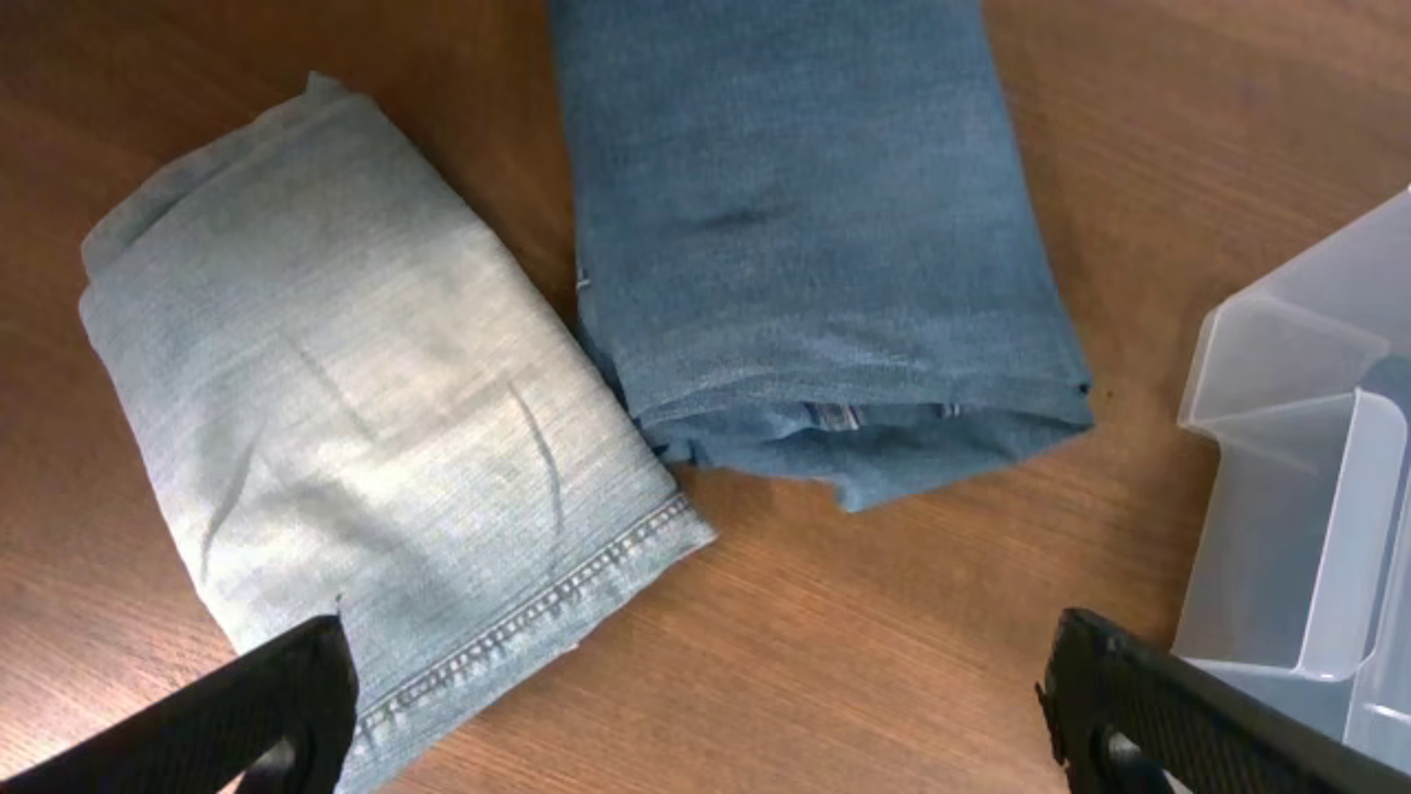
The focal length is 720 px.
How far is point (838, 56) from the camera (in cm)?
28.8
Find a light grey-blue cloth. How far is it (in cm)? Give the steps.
Location: (413, 484)
Endpoints: (178, 545), (532, 289)
Size in pixels = sqrt((532 - 178)^2 + (545 - 289)^2) = 437 px
Real size ≈ 15.8 cm
Depth = focal length * real size / size in pixels = 720 * 15.8 / 437 = 26.0 cm
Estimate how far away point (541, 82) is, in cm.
34.7
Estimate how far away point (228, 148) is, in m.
0.28
